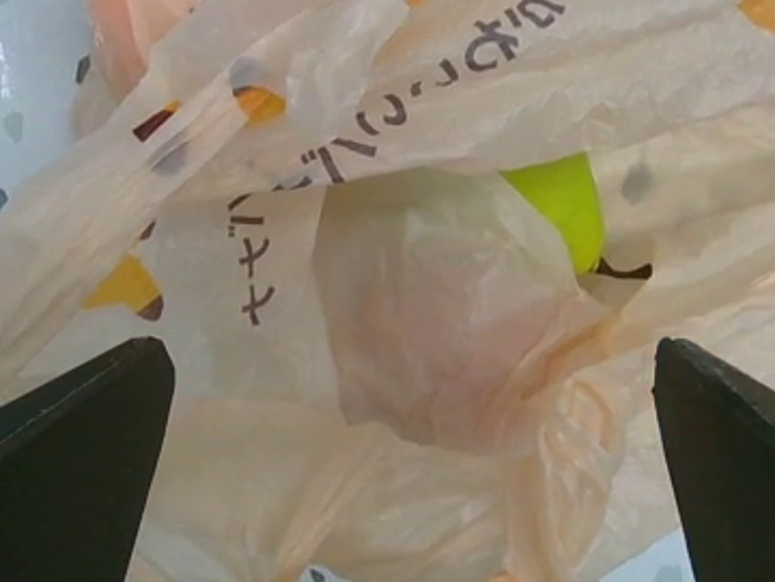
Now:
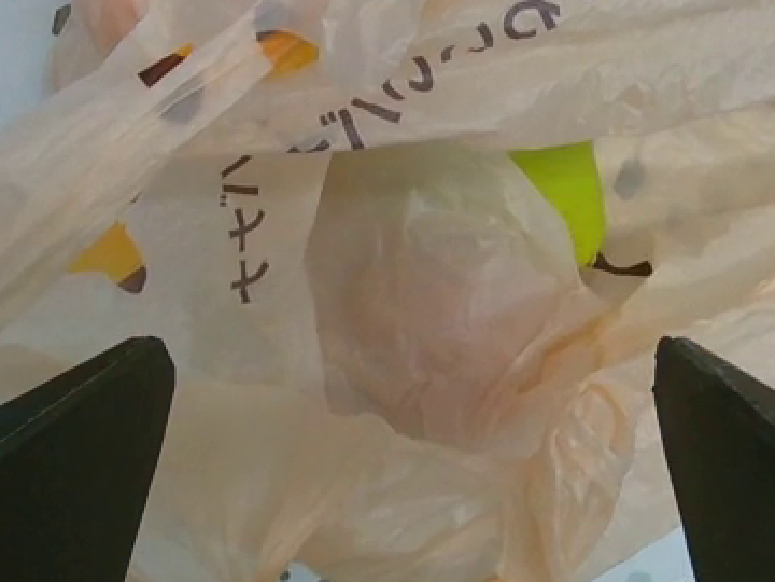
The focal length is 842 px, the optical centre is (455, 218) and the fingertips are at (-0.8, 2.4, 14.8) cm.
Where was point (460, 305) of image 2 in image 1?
[460, 316]
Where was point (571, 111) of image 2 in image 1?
[542, 132]
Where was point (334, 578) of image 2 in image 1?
[356, 579]
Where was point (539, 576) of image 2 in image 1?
[542, 568]
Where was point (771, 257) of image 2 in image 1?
[773, 253]
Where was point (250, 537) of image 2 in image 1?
[268, 541]
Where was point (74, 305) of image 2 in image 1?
[95, 335]
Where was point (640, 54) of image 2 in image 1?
[605, 74]
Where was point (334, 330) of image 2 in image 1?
[348, 346]
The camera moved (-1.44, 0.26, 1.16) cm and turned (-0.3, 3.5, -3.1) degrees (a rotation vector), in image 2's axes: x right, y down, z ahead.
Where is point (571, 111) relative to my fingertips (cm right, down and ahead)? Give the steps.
In image 1: (542, 132)
Lens distortion: small
With the camera's turn undone = (542, 132) rotated by (0.3, -3.5, 3.1) degrees = (495, 131)
Disparity in x = 495 − 571 = -76 px
Pixels from centre = 495 − 455 = 40 px
Depth = (focal length × move right − pixels from centre × move ahead) ÷ disparity = (842 × (-1.44) − 40 × 1.16) ÷ (-76) = (-1212.48 − 46.4) ÷ (-76) = -1258.88 ÷ (-76) = 16.6 cm
Right of the camera = (x − centre x) × depth ÷ focal length = (571 − 455) × 16.6 ÷ 842 = 2.3 cm
Down from the camera = (y − centre y) × depth ÷ focal length = (111 − 218) × 16.6 ÷ 842 = -2.1 cm
From the fingertips = (right, down, depth) − fingertips = (2.3, -2.1, 16.6) − (-0.8, 2.4, 14.8) = (3.1, -4.5, 1.8) cm
If I closed now, would that point be between the fingertips? no
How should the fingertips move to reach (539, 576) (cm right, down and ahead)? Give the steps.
In image 1: (542, 568)
Lens distortion: small
With the camera's turn undone = (542, 568) rotated by (0.3, -3.5, 3.1) degrees = (471, 564)
Disparity in x = 471 − 539 = -68 px
Pixels from centre = 471 − 455 = 16 px
Depth = (focal length × move right − pixels from centre × move ahead) ÷ disparity = (842 × (-1.44) − 16 × 1.16) ÷ (-68) = (-1212.48 − 18.56) ÷ (-68) = -1231.04 ÷ (-68) = 18.1 cm
Right of the camera = (x − centre x) × depth ÷ focal length = (539 − 455) × 18.1 ÷ 842 = 1.8 cm
Down from the camera = (y − centre y) × depth ÷ focal length = (576 − 218) × 18.1 ÷ 842 = 7.7 cm
From the fingertips = (right, down, depth) − fingertips = (1.8, 7.7, 18.1) − (-0.8, 2.4, 14.8) = (2.6, 5.3, 3.3) cm
If I closed now, would that point be between the fingertips? no
